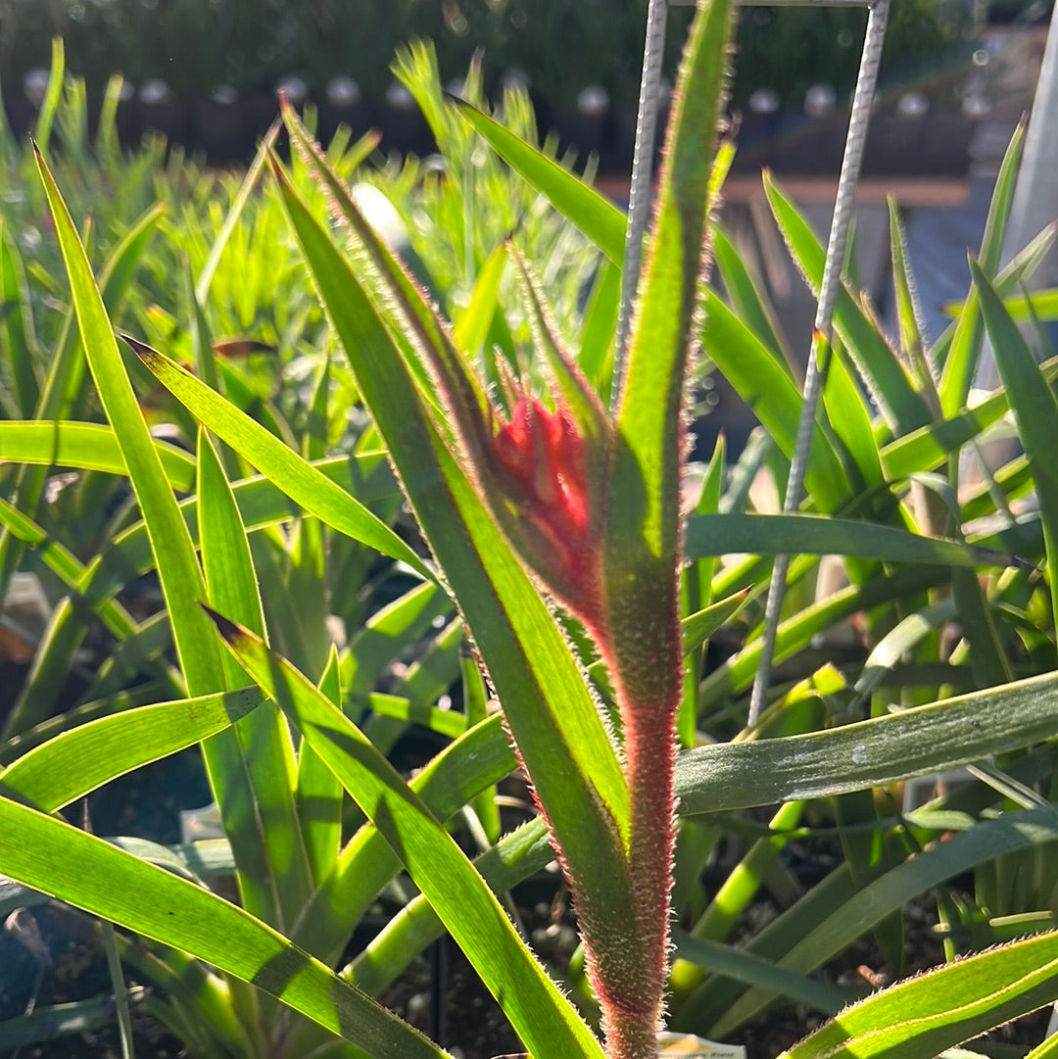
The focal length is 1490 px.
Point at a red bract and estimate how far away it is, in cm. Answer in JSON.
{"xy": [552, 502], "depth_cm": 32.7}
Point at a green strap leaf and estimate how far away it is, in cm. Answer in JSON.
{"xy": [138, 459], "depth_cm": 45.0}
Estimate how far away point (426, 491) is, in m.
0.352
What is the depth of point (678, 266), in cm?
30.7
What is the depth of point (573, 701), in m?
0.367
